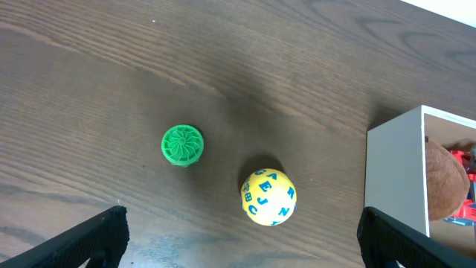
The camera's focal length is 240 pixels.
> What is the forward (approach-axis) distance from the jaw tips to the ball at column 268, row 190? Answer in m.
0.139 m
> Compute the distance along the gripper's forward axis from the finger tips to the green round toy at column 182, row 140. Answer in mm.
198 mm
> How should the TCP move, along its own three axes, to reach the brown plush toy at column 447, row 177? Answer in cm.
Right: 24.9 cm, then down: 10.0 cm, then forward: 16.4 cm
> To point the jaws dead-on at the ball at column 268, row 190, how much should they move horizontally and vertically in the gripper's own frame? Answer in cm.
Right: 3.2 cm, then down: 9.8 cm
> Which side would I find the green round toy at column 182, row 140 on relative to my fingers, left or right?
Left
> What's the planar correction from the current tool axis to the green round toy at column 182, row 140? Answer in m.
Left: 0.071 m, then down: 0.067 m
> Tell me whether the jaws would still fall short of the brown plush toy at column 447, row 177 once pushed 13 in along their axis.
No
